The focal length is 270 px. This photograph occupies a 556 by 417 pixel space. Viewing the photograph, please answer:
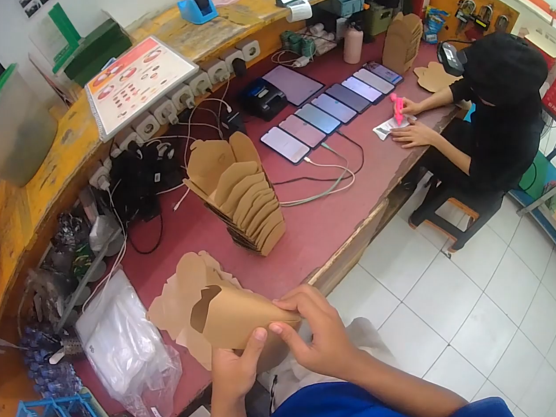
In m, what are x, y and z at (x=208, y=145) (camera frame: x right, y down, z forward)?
(-0.128, -0.115, 0.475)

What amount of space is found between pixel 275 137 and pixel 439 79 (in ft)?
2.393

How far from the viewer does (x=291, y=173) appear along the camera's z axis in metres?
0.810

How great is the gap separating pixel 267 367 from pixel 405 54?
3.488 ft

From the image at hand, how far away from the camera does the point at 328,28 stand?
98.1 centimetres

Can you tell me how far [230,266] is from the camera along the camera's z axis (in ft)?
2.372

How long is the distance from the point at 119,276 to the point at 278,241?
52.5 centimetres

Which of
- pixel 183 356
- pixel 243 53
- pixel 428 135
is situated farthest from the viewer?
pixel 243 53

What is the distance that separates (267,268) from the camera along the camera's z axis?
2.327 ft

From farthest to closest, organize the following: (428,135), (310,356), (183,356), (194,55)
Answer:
(428,135) → (183,356) → (194,55) → (310,356)

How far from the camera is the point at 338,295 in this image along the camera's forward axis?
1351mm

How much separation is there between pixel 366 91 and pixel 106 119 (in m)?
0.850

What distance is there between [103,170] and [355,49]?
1032 mm

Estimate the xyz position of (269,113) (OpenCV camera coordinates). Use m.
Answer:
(-0.035, -0.321, 0.883)

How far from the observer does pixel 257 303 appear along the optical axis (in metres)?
0.326

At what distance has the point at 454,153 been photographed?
730 millimetres

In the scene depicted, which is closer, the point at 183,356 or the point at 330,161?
the point at 183,356

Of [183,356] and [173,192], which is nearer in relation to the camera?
[183,356]

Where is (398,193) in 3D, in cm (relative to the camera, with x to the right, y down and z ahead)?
(63.8, -8.9, 134.4)

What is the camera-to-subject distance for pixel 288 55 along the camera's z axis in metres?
1.033

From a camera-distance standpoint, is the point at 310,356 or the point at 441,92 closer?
the point at 310,356

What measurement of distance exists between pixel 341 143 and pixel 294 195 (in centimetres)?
23.2

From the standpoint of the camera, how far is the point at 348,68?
3.202 feet
